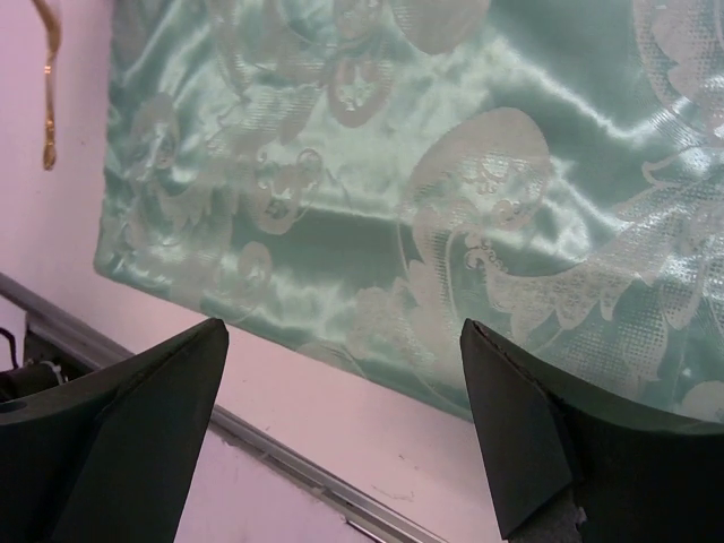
<question>From the camera's viewpoint, is the spot at pixel (594, 144) closer in than the spot at pixel (192, 27)? Reply YES or NO.</question>
<answer>YES</answer>
<question>What's the camera depth reading for the spot at pixel (136, 416)? Roughly is fine. Tell me briefly.</question>
<answer>Somewhere near 4 inches.</answer>
<question>So how far away from us is the spot at pixel (44, 165) in this picture? Roughly is fine. Answer in a sentence.</question>
<answer>It's 22 inches away.</answer>
<question>I need to know if the spot at pixel (514, 191) is closer than 20 inches to the camera. Reply YES or NO.</question>
<answer>YES</answer>
<question>So how far away from us is the spot at pixel (345, 442) in this picture? Roughly is fine. Answer in a sentence.</question>
<answer>I'd say 14 inches.</answer>
<question>Would the spot at pixel (385, 41) be more than 6 inches from the camera in this shot? Reply YES or NO.</question>
<answer>YES</answer>
<question>Next, the distance between the spot at pixel (192, 27) and the spot at pixel (594, 144). Roughly is fine. Tell me briefly.</question>
<answer>Somewhere around 14 inches.</answer>
